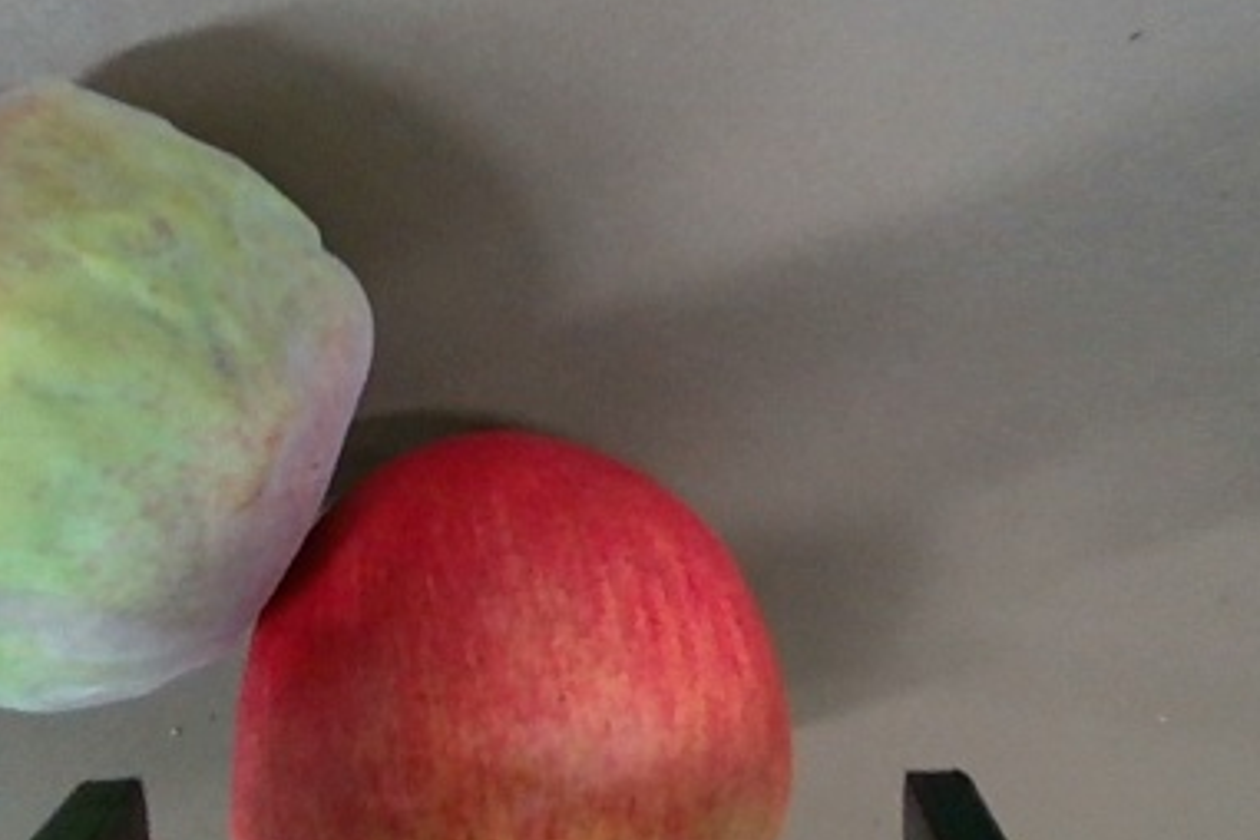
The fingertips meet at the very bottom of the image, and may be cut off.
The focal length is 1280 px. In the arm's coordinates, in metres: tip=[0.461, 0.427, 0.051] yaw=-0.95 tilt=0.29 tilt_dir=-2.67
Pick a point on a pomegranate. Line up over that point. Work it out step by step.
Pomegranate: pixel (510, 709)
Spot straight below the gripper: (528, 801)
Gap right in the image ≈ -0.001 m
Gap up in the image ≈ 0.021 m
Image right, in the arm's axes = (cos(yaw), sin(yaw)) = (cos(-0.95), sin(-0.95)) = (0.582, -0.813)
Image up, in the arm's axes = (-sin(yaw), cos(yaw)) = (0.813, 0.582)
Move = gap right × image right + gap up × image up = -0.001 × (0.582, -0.813) + 0.021 × (0.813, 0.582) = (0.016, 0.013) m
Goal = tip + move = (0.461, 0.427) + (0.016, 0.013) = (0.477, 0.440) m
Distance to move = √(0.016² + 0.013²) = 0.021 m
Already lined up (within 0.02 m)? 0.021 ≥ 0.02, so no
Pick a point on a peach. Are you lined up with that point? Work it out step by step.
Peach: pixel (47, 398)
Spot straight below the gripper: (528, 801)
Gap right in the image ≈ -0.049 m
Gap up in the image ≈ 0.060 m
Image right, in the arm's axes = (cos(yaw), sin(yaw)) = (cos(-0.95), sin(-0.95)) = (0.582, -0.813)
Image up, in the arm's axes = (-sin(yaw), cos(yaw)) = (0.813, 0.582)
Move = gap right × image right + gap up × image up = -0.049 × (0.582, -0.813) + 0.060 × (0.813, 0.582) = (0.020, 0.075) m
Goal = tip + move = (0.461, 0.427) + (0.020, 0.075) = (0.481, 0.502) m
Distance to move = √(0.020² + 0.075²) = 0.078 m
Lined up (within 0.02 m)? 0.078 ≥ 0.02, so no
